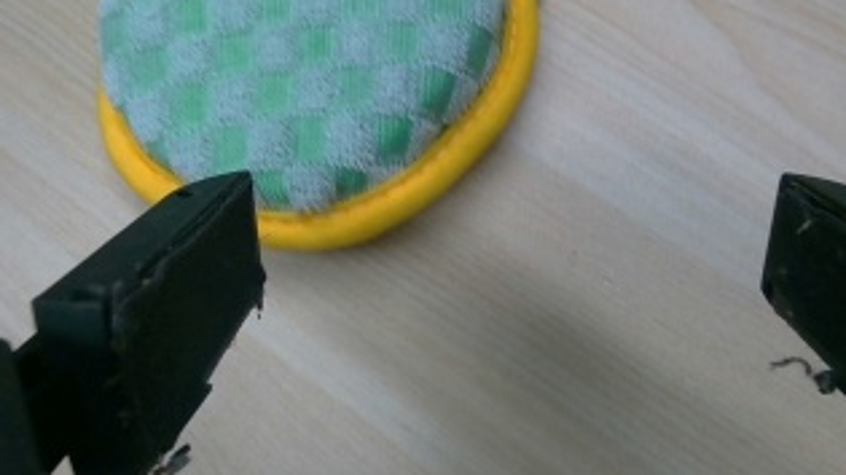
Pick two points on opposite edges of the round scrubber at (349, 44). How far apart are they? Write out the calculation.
True span ≈ 11.0 cm
Edge pixels: (103, 44), (535, 44)
Span in pixels = 535 − 103 = 432 px
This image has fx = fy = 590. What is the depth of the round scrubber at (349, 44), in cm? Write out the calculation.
Distance from the camera = focal length × true span ÷ span in pixels = 590 × 11.0 ÷ 432 = 15.0 cm
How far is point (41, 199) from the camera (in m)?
0.165
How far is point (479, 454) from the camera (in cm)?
14.2
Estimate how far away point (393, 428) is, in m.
0.145
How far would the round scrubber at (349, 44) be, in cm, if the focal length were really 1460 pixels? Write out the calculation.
Distance from the camera = focal length × true span ÷ span in pixels = 1460 × 11.0 ÷ 432 = 37.2 cm
